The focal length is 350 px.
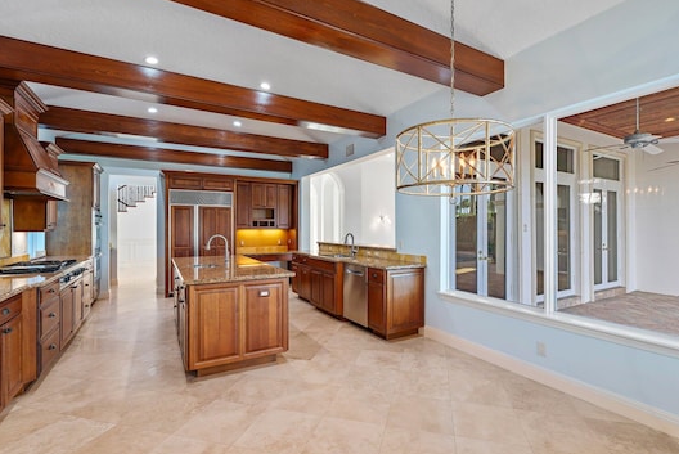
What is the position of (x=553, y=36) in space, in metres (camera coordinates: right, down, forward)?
(1.80, -1.60, 2.89)

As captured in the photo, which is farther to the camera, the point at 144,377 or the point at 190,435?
the point at 144,377

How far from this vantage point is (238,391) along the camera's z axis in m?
2.94

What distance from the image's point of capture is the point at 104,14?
288 centimetres

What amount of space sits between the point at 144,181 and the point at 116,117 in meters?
7.10

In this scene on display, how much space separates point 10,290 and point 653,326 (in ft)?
16.0

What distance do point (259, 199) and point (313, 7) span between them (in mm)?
5779

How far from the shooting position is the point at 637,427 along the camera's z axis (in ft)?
7.67

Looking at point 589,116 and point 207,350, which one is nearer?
point 207,350

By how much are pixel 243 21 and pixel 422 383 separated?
3.12 meters

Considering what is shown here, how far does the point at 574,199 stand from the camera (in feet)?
15.1

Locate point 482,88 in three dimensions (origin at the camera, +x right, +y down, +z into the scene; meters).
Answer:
(1.38, -1.34, 3.34)

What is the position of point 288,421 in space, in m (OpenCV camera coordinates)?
(-0.35, 1.35, 2.48)

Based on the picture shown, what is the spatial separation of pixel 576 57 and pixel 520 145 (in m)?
1.63

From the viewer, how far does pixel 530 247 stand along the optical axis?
4227mm

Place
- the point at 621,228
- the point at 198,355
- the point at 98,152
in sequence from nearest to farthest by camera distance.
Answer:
the point at 198,355, the point at 621,228, the point at 98,152

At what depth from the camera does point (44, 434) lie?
7.74 ft

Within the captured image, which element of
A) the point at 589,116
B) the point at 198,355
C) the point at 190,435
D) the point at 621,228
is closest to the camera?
the point at 190,435

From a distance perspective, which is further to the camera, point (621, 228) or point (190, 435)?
point (621, 228)

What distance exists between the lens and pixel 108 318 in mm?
5264

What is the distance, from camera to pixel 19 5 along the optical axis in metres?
2.74

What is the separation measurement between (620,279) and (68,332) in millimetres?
6807

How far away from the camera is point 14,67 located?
3120 millimetres
